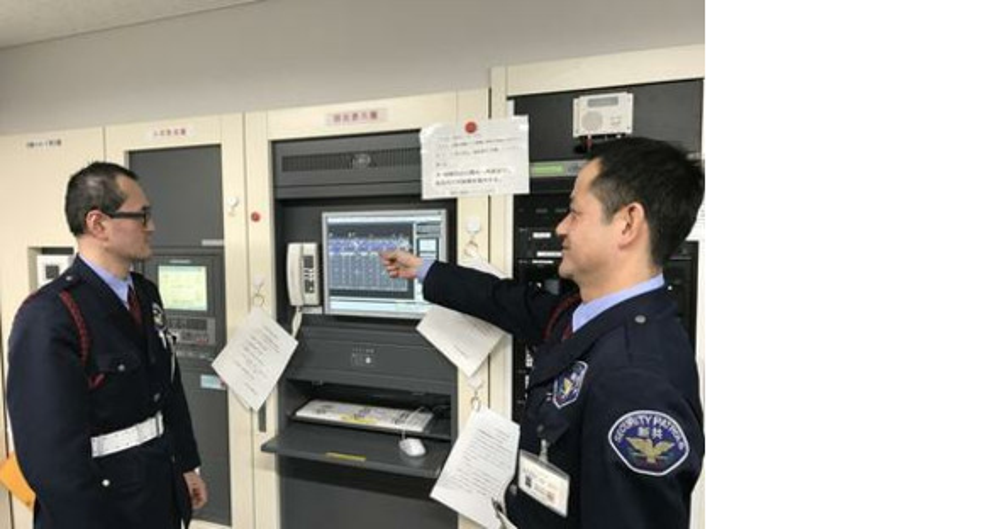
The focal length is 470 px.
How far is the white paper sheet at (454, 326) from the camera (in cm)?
155.3
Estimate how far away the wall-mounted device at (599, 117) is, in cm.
137.6
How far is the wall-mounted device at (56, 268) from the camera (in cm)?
201.2
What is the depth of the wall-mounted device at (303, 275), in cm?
173.6
